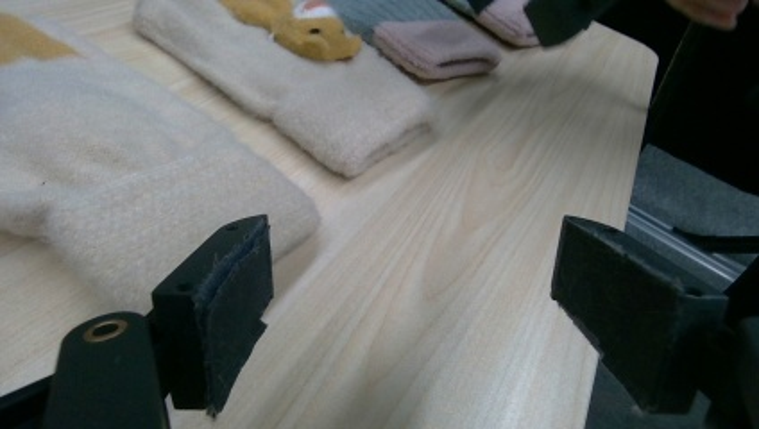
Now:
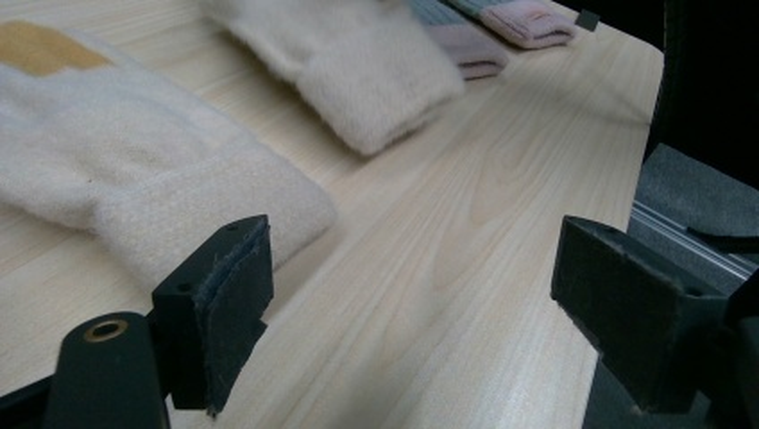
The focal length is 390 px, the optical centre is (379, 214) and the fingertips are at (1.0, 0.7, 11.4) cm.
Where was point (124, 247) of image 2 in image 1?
[79, 258]
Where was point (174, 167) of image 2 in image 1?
[141, 168]
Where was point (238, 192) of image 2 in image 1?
[213, 195]
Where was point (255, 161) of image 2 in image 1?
[232, 162]
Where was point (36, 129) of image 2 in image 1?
out of view
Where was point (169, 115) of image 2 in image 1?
[137, 111]
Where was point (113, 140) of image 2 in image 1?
[71, 138]
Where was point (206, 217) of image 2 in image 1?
[175, 223]
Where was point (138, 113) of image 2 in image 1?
[102, 108]
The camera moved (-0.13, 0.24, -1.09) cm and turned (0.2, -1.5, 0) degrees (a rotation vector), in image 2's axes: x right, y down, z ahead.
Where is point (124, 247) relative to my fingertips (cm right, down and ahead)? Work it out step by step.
In image 1: (79, 258)
Lens distortion: small
With the camera's turn undone = (79, 258) rotated by (-0.2, 1.5, 0) degrees = (95, 259)
Disparity in x = 95 - 124 = -29 px
Pixels from centre = 95 - 379 = -284 px
Depth = (focal length * move right - pixels from centre * move ahead) / disparity = (390 * (-0.13) - (-284) * (-1.09)) / (-29) = (-50.7 - 309.56) / (-29) = -360.26 / (-29) = 12.4 cm
Right of the camera = (x - centre x) * depth / focal length = (124 - 379) * 12.4 / 390 = -8.1 cm
Down from the camera = (y - centre y) * depth / focal length = (247 - 214) * 12.4 / 390 = 1.0 cm
From the fingertips = (right, down, depth) - fingertips = (-8.1, 1.0, 12.4) - (1.0, 0.7, 11.4) = (-9.1, 0.3, 1.0) cm
Would the fingertips close on that exact spot? no
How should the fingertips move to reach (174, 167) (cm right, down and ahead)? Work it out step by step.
In image 1: (141, 168)
Lens distortion: small
With the camera's turn undone = (141, 168) rotated by (-0.2, 1.5, 0) degrees = (155, 170)
Disparity in x = 155 - 174 = -19 px
Pixels from centre = 155 - 379 = -224 px
Depth = (focal length * move right - pixels from centre * move ahead) / disparity = (390 * (-0.13) - (-224) * (-1.09)) / (-19) = (-50.7 - 244.16) / (-19) = -294.86 / (-19) = 15.5 cm
Right of the camera = (x - centre x) * depth / focal length = (174 - 379) * 15.5 / 390 = -8.1 cm
Down from the camera = (y - centre y) * depth / focal length = (167 - 214) * 15.5 / 390 = -1.9 cm
From the fingertips = (right, down, depth) - fingertips = (-8.1, -1.9, 15.5) - (1.0, 0.7, 11.4) = (-9.1, -2.6, 4.1) cm
Would the fingertips close on that exact spot? no
